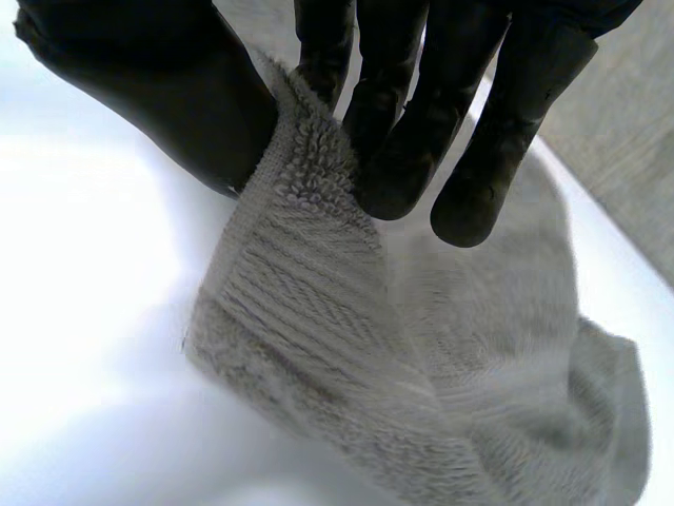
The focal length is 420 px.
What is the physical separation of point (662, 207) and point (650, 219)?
21 mm

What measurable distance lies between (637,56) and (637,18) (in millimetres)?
50

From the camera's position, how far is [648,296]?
0.498 metres

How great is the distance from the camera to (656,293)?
0.508 meters

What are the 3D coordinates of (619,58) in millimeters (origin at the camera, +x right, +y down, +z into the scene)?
(397, -265, 570)

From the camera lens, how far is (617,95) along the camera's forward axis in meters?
0.572

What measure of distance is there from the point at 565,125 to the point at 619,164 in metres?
0.102

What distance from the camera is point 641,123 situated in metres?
0.552

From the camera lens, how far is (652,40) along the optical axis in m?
0.539

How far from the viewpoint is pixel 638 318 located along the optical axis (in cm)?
46.1

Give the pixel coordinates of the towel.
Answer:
(422, 359)

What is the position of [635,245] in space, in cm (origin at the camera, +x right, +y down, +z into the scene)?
(41.1, -0.6, 55.9)

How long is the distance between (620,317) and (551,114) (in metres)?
0.350

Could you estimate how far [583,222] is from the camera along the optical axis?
54.0cm

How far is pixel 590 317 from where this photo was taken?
42.9 centimetres
